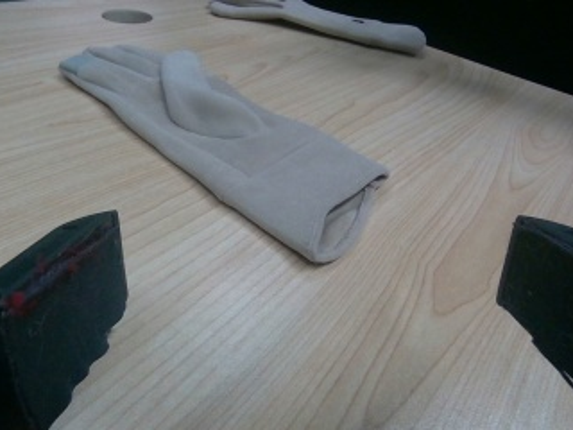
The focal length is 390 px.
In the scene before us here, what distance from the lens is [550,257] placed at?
78mm

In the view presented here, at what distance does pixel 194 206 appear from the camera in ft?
0.62

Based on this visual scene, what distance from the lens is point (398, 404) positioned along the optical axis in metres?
0.13

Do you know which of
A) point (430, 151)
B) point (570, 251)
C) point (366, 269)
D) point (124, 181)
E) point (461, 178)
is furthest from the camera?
point (430, 151)

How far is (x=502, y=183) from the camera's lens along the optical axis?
0.818 feet

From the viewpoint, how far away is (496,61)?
45.5 centimetres

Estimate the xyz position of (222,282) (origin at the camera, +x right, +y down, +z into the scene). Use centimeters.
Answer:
(-2.6, 2.7, 15.7)

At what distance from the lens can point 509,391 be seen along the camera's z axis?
0.454 feet

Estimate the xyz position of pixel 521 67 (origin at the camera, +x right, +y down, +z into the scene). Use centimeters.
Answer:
(26.5, -16.6, 44.2)

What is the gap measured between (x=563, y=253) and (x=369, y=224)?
0.408 ft

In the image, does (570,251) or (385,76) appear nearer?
(570,251)

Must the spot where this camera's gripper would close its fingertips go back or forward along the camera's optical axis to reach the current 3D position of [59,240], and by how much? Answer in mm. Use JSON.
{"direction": "back", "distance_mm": 41}

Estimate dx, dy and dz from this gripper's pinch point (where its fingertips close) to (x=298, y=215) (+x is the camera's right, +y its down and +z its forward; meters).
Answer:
(-0.001, -0.007, 0.081)

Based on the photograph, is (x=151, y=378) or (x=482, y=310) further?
(x=482, y=310)

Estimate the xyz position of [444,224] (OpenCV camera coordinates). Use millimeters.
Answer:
(84, 5, 208)

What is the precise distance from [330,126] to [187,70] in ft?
0.34

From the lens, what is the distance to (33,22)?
1.148ft

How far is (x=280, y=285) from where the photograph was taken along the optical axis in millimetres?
160

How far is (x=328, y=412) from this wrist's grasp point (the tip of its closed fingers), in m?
0.06

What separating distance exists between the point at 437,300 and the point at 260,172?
112mm

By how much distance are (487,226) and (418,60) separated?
270mm

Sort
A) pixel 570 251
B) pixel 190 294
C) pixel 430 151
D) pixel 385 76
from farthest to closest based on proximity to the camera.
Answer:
pixel 385 76
pixel 430 151
pixel 190 294
pixel 570 251

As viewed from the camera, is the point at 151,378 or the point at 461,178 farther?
the point at 461,178

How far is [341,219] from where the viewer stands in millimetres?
199

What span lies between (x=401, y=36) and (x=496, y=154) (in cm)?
22.1

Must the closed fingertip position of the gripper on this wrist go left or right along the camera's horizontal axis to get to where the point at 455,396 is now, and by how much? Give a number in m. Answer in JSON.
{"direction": "right", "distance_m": 0.051}

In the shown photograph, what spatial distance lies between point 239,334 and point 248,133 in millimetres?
148
